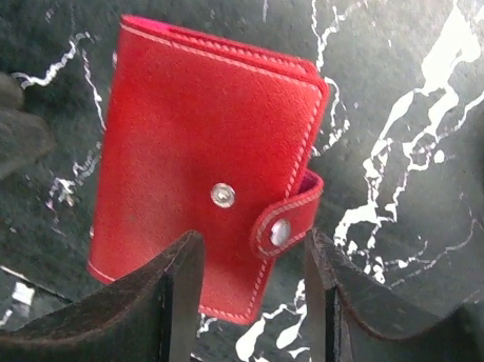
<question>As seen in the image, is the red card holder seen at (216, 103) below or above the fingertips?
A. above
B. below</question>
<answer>A</answer>
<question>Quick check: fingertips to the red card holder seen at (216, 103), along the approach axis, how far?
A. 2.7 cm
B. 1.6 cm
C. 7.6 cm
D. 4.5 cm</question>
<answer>D</answer>
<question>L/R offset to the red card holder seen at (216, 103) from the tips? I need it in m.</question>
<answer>Left: 0.012 m.</answer>
